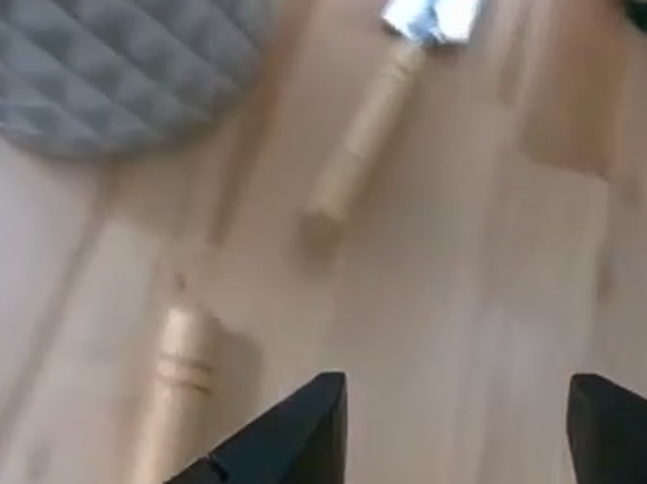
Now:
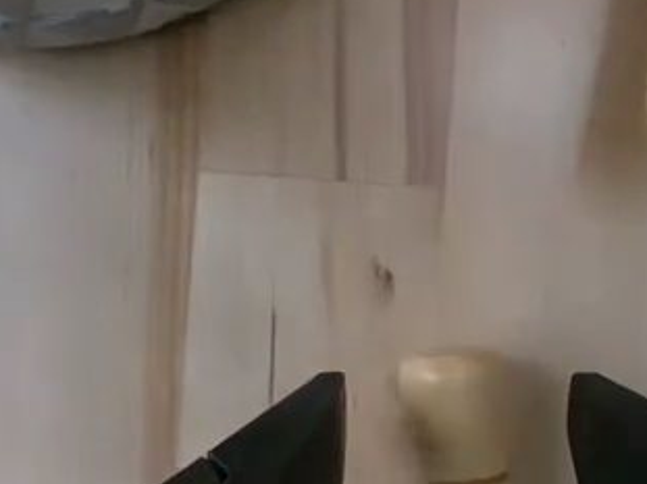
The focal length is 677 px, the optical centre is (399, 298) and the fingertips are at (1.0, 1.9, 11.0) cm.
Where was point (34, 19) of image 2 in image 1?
[54, 137]
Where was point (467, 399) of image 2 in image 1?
[196, 334]
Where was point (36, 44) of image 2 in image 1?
[52, 153]
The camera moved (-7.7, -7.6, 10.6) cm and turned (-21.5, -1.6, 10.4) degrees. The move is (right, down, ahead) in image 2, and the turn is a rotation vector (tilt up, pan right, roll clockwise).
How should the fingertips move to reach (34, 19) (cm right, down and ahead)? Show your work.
Match in image 1: (54, 137)
Lens distortion: small
Without the rotation = (54, 137) rotated by (21.5, 1.6, -10.4) degrees = (-27, -87)
Disparity in y = -87 - 19 = -106 px
Pixels from centre = -87 - 298 = -385 px
Depth = (focal length * move down - pixels from centre * move ahead) / disparity = (677 * (-7.6) - (-385) * 10.6) / (-106) = (-5145.2 - (-4081)) / (-106) = -1064.2 / (-106) = 10.0 cm
Right of the camera = (x - centre x) * depth / focal length = (34 - 399) * 10.0 / 677 = -5.4 cm
Down from the camera = (y - centre y) * depth / focal length = (19 - 298) * 10.0 / 677 = -4.1 cm
Offset = (right, down, depth) - fingertips = (-5.4, -4.1, 10.0) - (1.0, 1.9, 11.0) = (-6.4, -6.0, -1.0) cm
If I closed now, would that point be between the fingertips? no
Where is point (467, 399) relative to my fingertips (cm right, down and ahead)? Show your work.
Match in image 1: (196, 334)
Lens distortion: small
Without the rotation = (196, 334) rotated by (21.5, 1.6, -10.4) degrees = (195, 111)
Disparity in y = 111 - 399 = -288 px
Pixels from centre = 111 - 298 = -187 px
Depth = (focal length * move down - pixels from centre * move ahead) / disparity = (677 * (-7.6) - (-187) * 10.6) / (-288) = (-5145.2 - (-1982.2)) / (-288) = -3163 / (-288) = 11.0 cm
Right of the camera = (x - centre x) * depth / focal length = (467 - 399) * 11.0 / 677 = 1.1 cm
Down from the camera = (y - centre y) * depth / focal length = (399 - 298) * 11.0 / 677 = 1.6 cm
Offset = (right, down, depth) - fingertips = (1.1, 1.6, 11.0) - (1.0, 1.9, 11.0) = (0.1, -0.3, 0.0) cm
If I closed now, would that point be between the fingertips? yes
